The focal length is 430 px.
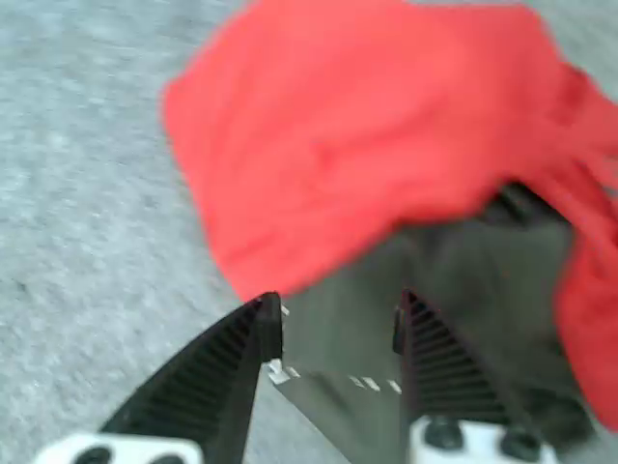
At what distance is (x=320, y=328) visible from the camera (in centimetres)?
20.0

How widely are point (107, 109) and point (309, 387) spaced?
0.597 feet

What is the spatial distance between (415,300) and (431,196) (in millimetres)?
62

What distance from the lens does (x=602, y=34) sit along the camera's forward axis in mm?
226

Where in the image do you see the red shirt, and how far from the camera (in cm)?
[386, 135], 18.3 cm

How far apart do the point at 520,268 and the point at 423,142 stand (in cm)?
6.8

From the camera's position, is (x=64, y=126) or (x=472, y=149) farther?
(x=64, y=126)

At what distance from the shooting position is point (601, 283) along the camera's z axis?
194mm

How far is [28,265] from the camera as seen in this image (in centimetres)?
23.3

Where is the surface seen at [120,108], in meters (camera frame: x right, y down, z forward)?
(-0.101, -0.067, 0.237)

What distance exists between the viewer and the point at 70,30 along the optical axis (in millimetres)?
238

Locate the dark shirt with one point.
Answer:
(463, 280)

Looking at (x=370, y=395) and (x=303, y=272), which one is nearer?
(x=303, y=272)

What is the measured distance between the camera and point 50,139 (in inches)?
9.28

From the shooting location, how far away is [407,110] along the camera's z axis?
18.0 cm

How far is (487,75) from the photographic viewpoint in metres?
0.174

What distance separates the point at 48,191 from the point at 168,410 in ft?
0.637

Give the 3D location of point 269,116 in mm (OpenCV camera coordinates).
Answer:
(-17, -54, 203)

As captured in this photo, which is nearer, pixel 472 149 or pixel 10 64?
pixel 472 149
